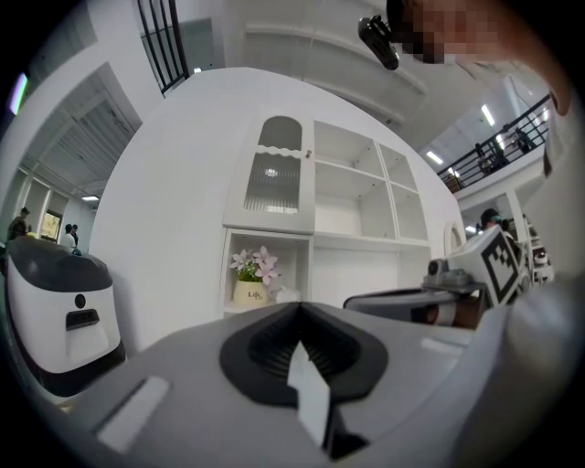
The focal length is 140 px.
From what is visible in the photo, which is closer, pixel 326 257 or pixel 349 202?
pixel 326 257

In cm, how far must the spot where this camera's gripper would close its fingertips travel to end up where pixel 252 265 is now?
35.4

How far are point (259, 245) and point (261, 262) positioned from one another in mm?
174

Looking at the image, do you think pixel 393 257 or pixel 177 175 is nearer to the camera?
pixel 177 175

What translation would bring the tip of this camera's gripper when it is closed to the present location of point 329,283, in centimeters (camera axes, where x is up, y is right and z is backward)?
(-20.5, 17.1, -56.6)

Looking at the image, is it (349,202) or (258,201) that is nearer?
(258,201)

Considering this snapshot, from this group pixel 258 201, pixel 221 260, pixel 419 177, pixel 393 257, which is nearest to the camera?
pixel 221 260

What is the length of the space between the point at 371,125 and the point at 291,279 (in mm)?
1749

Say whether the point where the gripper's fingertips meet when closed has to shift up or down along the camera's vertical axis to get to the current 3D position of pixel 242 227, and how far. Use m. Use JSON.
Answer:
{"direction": "up", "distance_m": 0.074}

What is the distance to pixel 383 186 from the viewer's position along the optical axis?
24.40 inches

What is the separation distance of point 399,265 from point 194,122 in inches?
72.35

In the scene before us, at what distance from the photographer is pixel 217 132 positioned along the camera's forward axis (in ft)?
2.509

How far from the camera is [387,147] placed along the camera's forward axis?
2.317ft

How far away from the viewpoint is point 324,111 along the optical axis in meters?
1.050

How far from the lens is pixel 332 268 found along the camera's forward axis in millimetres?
697

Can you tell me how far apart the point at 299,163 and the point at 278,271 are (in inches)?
18.96

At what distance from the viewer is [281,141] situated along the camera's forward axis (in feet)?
1.714

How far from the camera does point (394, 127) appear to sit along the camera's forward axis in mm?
3354

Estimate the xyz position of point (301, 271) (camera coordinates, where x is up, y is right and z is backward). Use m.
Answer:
(-0.146, 0.025, -0.527)

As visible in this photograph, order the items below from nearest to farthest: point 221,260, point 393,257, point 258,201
point 221,260
point 258,201
point 393,257

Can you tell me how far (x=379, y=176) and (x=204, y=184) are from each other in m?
0.969

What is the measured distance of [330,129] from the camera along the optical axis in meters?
0.665

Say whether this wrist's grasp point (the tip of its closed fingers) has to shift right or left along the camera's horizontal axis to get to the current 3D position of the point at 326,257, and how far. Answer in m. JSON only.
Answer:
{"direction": "right", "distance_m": 0.160}

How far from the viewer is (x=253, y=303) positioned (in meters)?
0.417

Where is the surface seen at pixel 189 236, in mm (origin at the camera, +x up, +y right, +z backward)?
(-13, -529, -597)

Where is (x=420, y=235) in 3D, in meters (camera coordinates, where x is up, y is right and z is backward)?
(-0.009, 0.729, -0.640)

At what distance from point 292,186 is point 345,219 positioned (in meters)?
0.440
